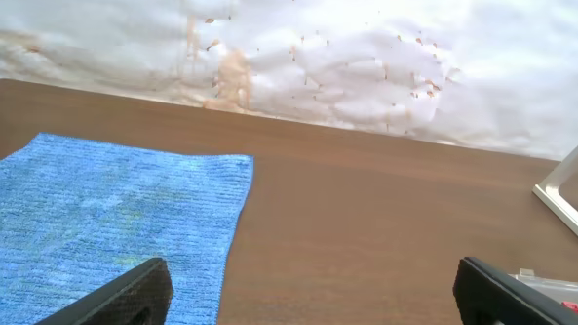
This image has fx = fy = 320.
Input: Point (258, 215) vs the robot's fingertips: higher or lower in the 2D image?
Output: Higher.
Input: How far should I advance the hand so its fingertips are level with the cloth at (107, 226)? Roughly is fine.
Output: 17 cm.
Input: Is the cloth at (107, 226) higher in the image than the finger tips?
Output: Yes.
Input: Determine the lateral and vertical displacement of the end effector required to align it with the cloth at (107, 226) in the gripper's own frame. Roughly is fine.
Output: Left: 21 cm and down: 13 cm.
